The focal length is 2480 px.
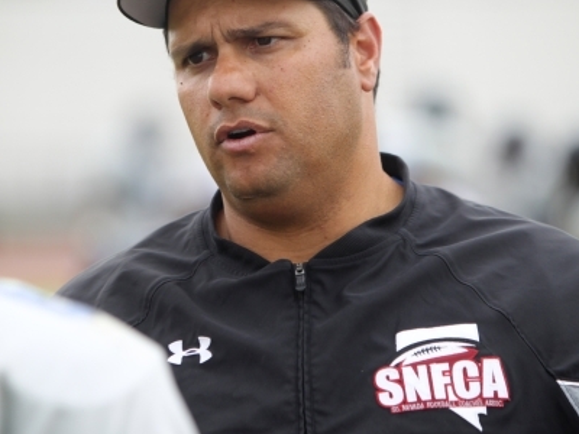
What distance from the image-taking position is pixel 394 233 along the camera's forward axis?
237 inches

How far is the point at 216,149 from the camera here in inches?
245

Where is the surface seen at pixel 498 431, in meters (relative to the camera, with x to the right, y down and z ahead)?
(0.44, 0.46, 5.27)

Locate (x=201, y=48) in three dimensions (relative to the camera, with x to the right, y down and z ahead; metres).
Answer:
(-0.23, -0.43, 6.38)

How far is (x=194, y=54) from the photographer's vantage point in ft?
21.1

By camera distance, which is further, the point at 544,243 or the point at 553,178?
the point at 553,178

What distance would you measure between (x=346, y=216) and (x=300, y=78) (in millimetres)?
368

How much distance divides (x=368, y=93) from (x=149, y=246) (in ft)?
2.46

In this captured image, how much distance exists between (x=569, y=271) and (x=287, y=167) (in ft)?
2.62

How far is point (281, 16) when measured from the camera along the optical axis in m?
6.22

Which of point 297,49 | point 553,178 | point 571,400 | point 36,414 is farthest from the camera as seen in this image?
point 553,178

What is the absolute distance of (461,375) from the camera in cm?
543

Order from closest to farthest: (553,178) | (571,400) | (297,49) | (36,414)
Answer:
1. (36,414)
2. (571,400)
3. (297,49)
4. (553,178)

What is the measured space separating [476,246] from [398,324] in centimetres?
39

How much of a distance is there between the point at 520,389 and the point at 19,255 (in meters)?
40.9

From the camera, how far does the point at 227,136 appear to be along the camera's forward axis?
6.22m

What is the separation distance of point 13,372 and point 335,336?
2.53 metres

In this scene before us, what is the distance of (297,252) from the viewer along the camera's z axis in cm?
622

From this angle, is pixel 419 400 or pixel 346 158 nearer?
pixel 419 400

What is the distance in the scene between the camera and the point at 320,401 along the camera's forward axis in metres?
5.39

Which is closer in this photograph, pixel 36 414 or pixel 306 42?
pixel 36 414

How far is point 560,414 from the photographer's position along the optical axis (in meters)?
5.34

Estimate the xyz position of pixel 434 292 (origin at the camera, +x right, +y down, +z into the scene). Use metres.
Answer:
(0.33, 0.17, 5.72)
